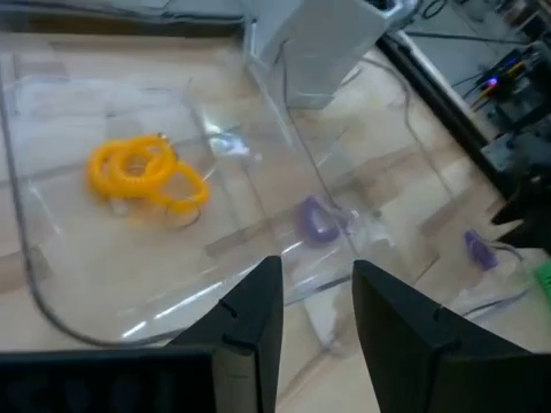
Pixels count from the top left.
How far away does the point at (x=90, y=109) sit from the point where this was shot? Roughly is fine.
30 cm
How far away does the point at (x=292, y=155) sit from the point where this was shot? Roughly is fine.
40 cm
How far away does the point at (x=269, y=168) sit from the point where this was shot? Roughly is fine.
37 cm
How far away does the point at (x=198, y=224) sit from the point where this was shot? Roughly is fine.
30 cm
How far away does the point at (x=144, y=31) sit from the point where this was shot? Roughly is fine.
38 cm
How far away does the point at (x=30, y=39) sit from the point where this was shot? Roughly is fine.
31 cm
